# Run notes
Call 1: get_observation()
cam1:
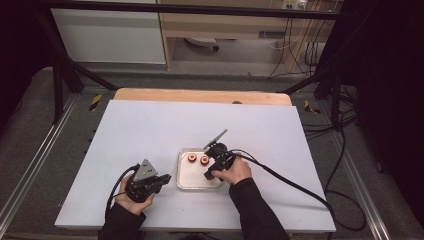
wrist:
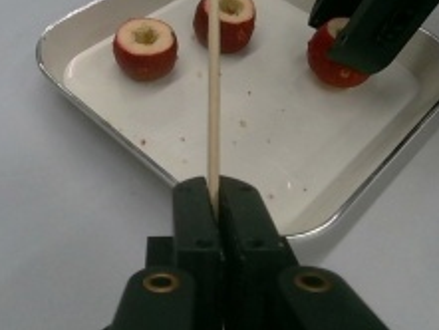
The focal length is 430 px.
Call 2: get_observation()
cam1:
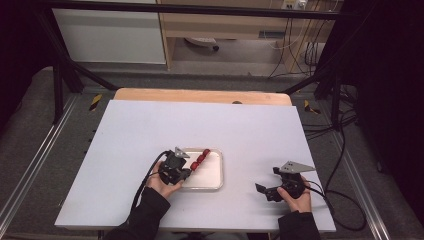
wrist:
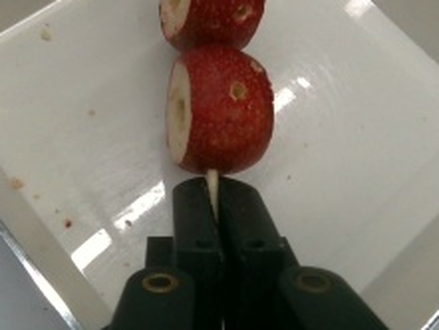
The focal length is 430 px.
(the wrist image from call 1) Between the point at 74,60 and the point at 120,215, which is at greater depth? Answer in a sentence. Of the pair the point at 74,60 and the point at 120,215, the one farther out is the point at 74,60.
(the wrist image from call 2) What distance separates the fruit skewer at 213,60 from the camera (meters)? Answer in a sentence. The fruit skewer at 213,60 has a depth from the camera of 0.092 meters.
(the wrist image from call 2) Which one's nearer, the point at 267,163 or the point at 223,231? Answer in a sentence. Comparing the point at 267,163 and the point at 223,231, the smaller distance from the camera belongs to the point at 223,231.
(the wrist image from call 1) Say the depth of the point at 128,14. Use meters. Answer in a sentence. The distance from the camera to the point at 128,14 comes out to 0.223 meters.
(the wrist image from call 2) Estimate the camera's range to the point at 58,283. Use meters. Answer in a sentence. The point at 58,283 sits 0.104 meters from the camera.
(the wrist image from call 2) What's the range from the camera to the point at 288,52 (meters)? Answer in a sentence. The point at 288,52 appears at a camera distance of 0.149 meters.
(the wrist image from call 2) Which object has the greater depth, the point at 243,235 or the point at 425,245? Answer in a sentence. Out of the point at 243,235 and the point at 425,245, the one further from the camera is the point at 425,245.
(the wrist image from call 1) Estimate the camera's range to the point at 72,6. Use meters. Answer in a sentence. The estimated depth of the point at 72,6 from the camera is 0.234 meters.
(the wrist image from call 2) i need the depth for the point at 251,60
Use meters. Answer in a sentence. The z-distance from the camera to the point at 251,60 is 0.095 meters.
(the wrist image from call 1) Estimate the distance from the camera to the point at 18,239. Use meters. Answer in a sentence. Looking through the camera, the point at 18,239 is about 0.149 meters away.
